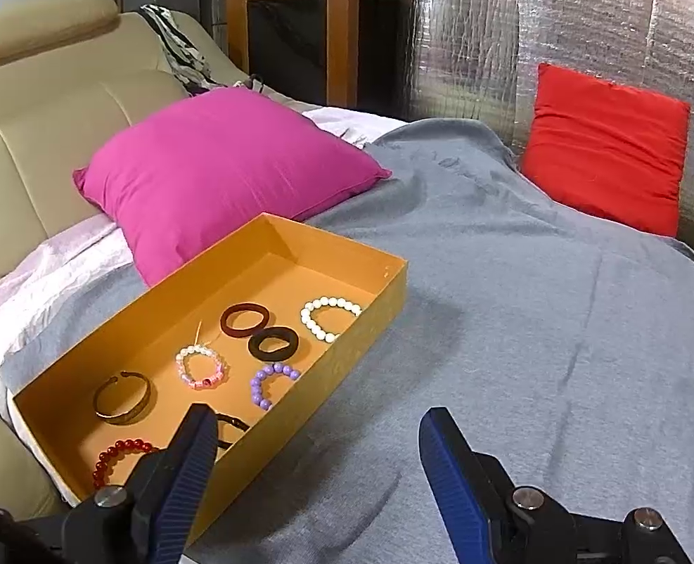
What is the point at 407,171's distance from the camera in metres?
0.722

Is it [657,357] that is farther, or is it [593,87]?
[593,87]

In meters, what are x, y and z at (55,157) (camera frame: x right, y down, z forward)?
(-0.502, -0.225, 0.603)

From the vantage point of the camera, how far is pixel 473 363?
1.372 feet

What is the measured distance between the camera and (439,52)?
42.01 inches

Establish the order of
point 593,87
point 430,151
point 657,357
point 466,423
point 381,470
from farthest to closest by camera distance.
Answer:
point 593,87, point 430,151, point 657,357, point 466,423, point 381,470

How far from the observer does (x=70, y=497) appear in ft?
1.136

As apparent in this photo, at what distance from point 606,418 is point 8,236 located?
0.842m

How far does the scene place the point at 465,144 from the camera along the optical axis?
2.620ft

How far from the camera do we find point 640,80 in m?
0.810

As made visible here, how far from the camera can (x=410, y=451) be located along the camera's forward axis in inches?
12.94

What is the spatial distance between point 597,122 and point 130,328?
1022 millimetres

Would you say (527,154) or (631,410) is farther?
(527,154)

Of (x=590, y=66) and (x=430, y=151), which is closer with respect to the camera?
(x=430, y=151)

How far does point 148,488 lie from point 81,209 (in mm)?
713

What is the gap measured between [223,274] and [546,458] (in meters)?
0.394

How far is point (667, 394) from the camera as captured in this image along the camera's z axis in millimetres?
372

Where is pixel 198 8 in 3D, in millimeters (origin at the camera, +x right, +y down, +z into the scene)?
(-1546, -3014, 3811)

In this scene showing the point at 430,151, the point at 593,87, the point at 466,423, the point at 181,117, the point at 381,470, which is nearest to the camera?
the point at 381,470

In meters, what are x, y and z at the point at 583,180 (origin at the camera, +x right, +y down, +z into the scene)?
(0.522, -0.225, 0.830)

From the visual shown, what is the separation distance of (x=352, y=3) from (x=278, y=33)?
241 millimetres

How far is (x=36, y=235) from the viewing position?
0.569 m

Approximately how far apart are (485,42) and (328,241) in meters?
0.873
